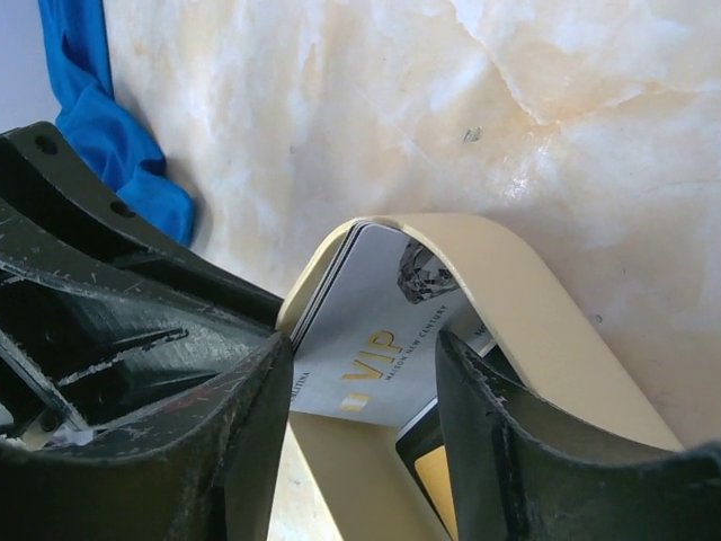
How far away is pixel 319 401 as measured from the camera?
16.5 cm

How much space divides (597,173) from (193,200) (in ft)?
0.855

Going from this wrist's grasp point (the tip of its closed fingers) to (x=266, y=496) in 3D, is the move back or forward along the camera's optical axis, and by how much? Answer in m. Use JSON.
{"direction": "back", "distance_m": 0.040}

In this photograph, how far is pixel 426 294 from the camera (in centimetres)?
13.9

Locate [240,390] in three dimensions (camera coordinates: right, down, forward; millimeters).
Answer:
(-23, 24, 96)

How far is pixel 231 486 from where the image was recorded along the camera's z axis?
81 millimetres

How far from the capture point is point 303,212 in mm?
225

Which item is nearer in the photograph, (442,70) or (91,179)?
(442,70)

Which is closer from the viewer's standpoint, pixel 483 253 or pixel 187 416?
pixel 187 416

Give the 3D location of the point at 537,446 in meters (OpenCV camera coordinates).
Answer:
(0.024, 0.024, 0.065)

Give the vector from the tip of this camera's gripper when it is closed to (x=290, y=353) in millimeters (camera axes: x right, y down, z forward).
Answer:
(-21, 2, -11)

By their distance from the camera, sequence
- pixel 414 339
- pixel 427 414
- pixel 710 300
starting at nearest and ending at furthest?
pixel 710 300
pixel 414 339
pixel 427 414

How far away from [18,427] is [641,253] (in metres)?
0.201

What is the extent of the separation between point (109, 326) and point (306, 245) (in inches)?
3.55

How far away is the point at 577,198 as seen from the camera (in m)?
0.128

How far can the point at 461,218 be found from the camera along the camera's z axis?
0.433 feet

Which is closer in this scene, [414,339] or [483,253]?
[483,253]

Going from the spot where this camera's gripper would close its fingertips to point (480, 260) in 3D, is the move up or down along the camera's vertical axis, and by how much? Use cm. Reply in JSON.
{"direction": "up", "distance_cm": 2.4}

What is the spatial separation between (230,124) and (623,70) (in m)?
0.205

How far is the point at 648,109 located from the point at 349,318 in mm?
93

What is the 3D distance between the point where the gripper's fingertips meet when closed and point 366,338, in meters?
0.001

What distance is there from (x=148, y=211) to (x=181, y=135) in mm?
64

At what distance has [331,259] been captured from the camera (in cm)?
13.2

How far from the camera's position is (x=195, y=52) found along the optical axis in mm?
288

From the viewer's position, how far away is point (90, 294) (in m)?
0.152

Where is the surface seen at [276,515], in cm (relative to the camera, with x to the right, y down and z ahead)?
(-5.0, 14.8, 29.3)

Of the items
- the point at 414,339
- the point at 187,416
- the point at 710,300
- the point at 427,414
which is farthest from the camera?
the point at 427,414
